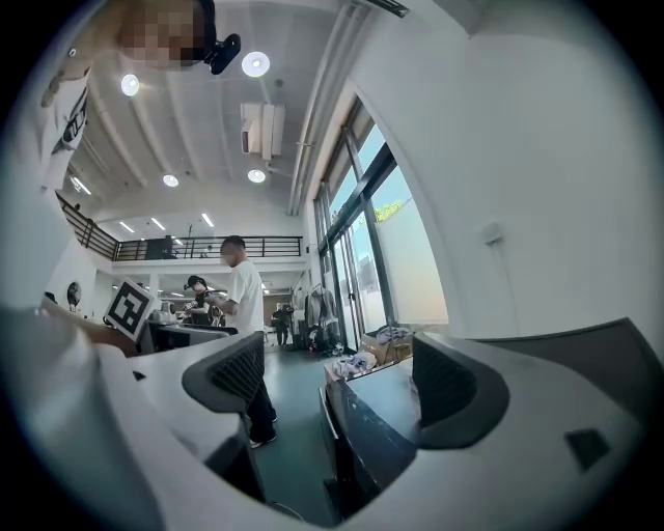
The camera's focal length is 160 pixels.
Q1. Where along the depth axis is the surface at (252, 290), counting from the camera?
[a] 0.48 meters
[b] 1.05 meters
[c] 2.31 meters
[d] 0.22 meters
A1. b

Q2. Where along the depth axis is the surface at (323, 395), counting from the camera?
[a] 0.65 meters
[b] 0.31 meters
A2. b

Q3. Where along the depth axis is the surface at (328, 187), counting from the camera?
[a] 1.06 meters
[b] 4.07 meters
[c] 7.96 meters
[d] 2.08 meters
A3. b

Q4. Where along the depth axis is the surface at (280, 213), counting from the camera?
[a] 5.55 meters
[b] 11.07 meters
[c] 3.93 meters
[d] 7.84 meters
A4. a

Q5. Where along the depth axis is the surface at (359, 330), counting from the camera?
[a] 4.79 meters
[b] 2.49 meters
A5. b

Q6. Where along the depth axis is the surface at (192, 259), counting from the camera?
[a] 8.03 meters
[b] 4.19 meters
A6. b

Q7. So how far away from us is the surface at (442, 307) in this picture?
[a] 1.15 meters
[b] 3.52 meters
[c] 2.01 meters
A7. a

